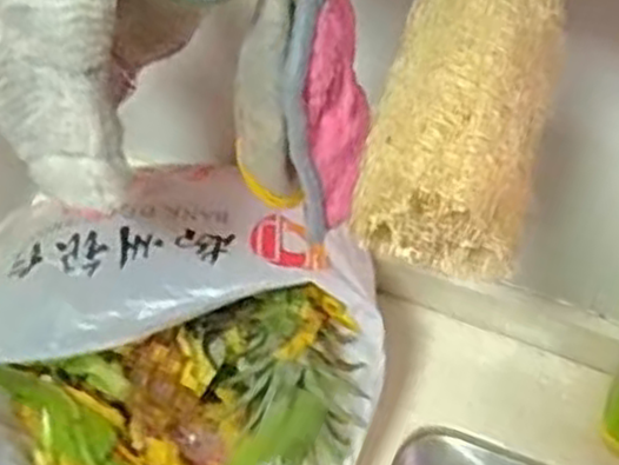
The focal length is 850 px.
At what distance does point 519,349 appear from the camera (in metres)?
0.645

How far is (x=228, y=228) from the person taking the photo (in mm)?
520

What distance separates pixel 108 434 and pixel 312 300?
0.162 metres

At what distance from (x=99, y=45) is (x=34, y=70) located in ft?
0.115

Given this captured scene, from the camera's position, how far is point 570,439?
614 mm

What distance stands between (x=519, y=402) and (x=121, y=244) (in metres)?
0.318

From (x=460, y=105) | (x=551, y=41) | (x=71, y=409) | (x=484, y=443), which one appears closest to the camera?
(x=460, y=105)

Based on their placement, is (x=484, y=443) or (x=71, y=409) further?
(x=484, y=443)

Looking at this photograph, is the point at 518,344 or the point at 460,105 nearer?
the point at 460,105

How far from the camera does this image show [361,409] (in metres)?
0.527

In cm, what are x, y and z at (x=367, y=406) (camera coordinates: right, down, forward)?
(3.6, 10.9, 52.6)

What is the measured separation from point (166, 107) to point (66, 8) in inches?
15.60

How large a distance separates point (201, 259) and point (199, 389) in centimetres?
10.2

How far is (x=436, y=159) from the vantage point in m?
0.234

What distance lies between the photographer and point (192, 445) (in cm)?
56.7

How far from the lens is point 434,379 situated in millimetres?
638

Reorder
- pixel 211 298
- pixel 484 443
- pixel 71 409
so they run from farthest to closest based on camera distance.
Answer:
1. pixel 484 443
2. pixel 71 409
3. pixel 211 298

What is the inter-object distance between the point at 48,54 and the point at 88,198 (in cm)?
6.6

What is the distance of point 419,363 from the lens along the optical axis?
0.644 metres

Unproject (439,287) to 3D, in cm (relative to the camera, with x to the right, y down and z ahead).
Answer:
(10.1, 4.3, 65.6)

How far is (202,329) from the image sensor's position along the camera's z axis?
1.852 feet

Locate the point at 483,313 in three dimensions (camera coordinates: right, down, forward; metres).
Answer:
(0.134, 0.063, 0.648)

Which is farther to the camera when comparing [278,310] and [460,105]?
[278,310]
